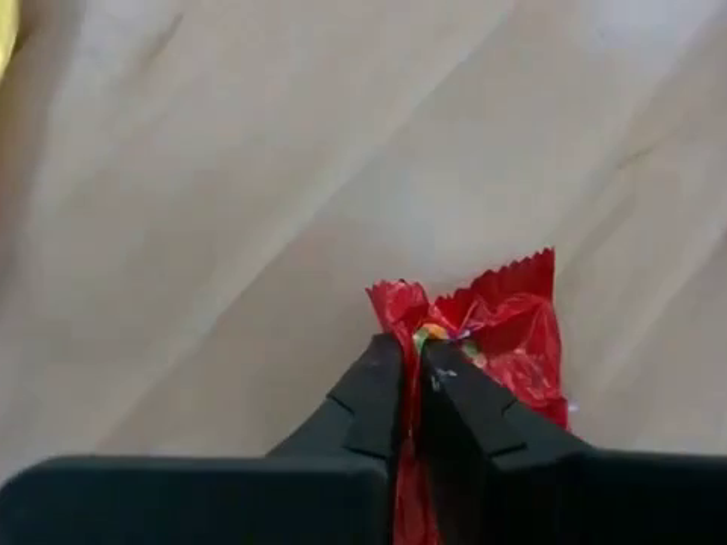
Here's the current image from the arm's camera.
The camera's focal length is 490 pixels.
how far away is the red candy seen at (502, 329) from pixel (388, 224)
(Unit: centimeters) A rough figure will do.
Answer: ~4 cm.
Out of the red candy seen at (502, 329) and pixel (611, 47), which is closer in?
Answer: The red candy seen at (502, 329).
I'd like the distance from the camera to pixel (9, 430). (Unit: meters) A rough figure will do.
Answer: ~0.11 m.
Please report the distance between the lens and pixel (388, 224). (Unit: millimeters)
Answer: ~128 mm.
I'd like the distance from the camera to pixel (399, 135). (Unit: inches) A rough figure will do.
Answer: ~5 in.
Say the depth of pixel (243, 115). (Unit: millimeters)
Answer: ~123 mm.
